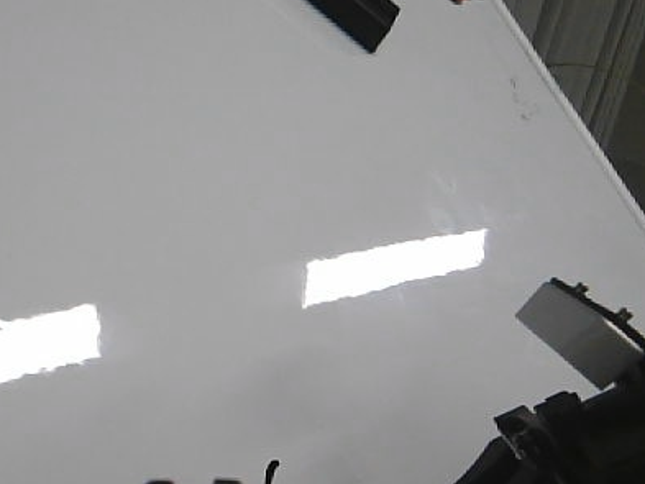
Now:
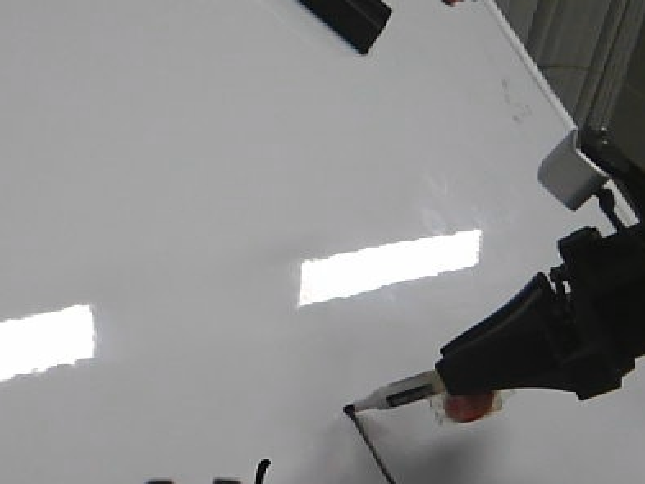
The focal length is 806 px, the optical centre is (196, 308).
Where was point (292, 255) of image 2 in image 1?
[298, 254]
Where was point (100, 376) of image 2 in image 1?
[106, 375]
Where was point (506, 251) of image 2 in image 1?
[514, 251]
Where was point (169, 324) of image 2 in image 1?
[177, 323]
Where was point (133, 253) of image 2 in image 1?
[141, 252]
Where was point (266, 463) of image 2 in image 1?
[275, 464]
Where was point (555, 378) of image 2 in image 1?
moved
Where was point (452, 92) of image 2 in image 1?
[460, 91]
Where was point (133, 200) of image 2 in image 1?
[141, 200]
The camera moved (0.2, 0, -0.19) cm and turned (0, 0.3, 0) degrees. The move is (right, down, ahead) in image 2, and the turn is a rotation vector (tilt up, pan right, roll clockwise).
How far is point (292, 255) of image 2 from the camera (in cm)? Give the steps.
Same point in image 1: (298, 254)
Lens distortion: small
Corrected for the turn = (298, 254) rotated by (0, -0.3, 0) degrees = (294, 254)
Parallax in x = 294 - 292 = 2 px, too small to triangulate
Depth ~ 54.5 cm
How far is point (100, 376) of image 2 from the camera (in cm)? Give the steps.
Same point in image 1: (106, 375)
Lens distortion: small
Corrected for the turn = (106, 375) rotated by (0, -0.3, 0) degrees = (102, 375)
Parallax in x = 102 - 100 = 2 px, too small to triangulate
Depth ~ 41.8 cm
